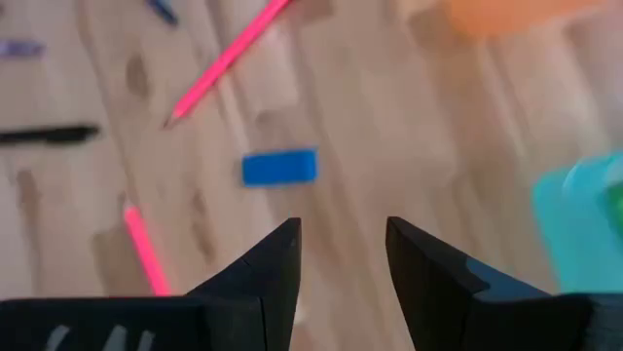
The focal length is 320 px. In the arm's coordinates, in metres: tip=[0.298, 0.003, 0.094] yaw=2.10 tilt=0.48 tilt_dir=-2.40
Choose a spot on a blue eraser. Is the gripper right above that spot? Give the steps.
Blue eraser: at (279, 167)
Spot straight below the gripper: (351, 220)
Error right in the image ≈ -0.048 m
Error up in the image ≈ 0.036 m
Image right, in the arm's axes = (cos(yaw), sin(yaw)) = (cos(2.10), sin(2.10)) = (-0.505, 0.863)
Image up, in the arm's axes = (-sin(yaw), cos(yaw)) = (-0.863, -0.505)
Move = error right × image right + error up × image up = -0.048 × (-0.505, 0.863) + 0.036 × (-0.863, -0.505) = (-0.007, -0.060) m
New position = tip + move = (0.298, 0.003) + (-0.007, -0.060) = (0.291, -0.057) m
Length of the move = √((-0.007)² + (-0.060)²) = 0.060 m
Lined up (within 0.02 m)? 0.060 ≥ 0.02, so no
